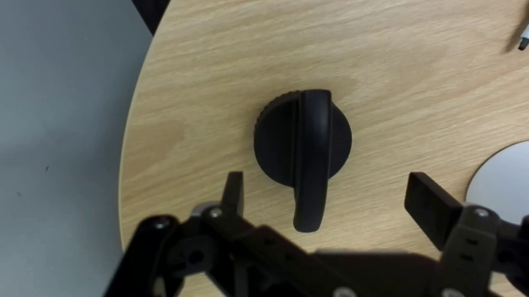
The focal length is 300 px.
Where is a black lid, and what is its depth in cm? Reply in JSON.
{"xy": [313, 140], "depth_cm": 16.7}
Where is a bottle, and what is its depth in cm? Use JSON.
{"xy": [506, 181], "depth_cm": 22.7}
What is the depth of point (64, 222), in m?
0.294
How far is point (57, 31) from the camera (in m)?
0.409
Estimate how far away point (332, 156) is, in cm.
20.9
